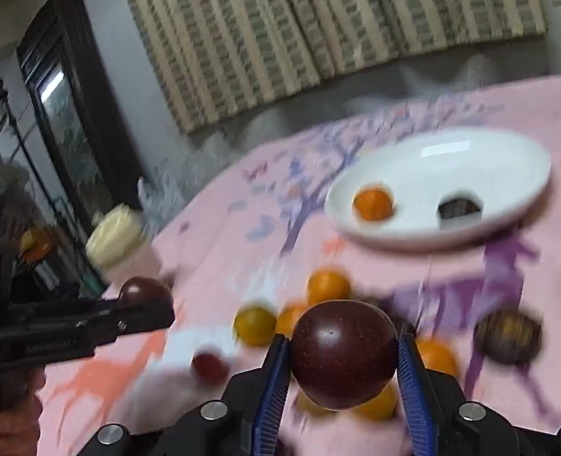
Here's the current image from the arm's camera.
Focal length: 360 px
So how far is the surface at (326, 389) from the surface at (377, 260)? The real-world distance between the surface at (326, 389) and the surface at (377, 260) is approximately 22.4 centimeters.
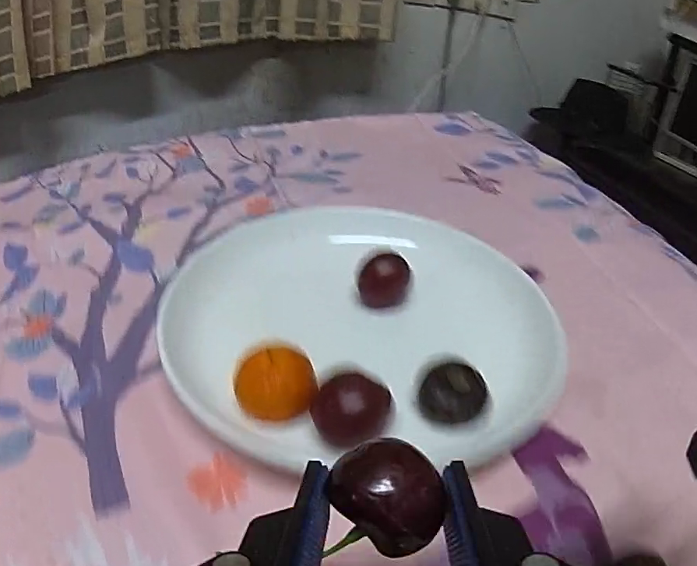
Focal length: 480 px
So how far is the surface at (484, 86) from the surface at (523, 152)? The real-world distance between the surface at (484, 86) and the surface at (523, 152) is approximately 70.2 centimeters.
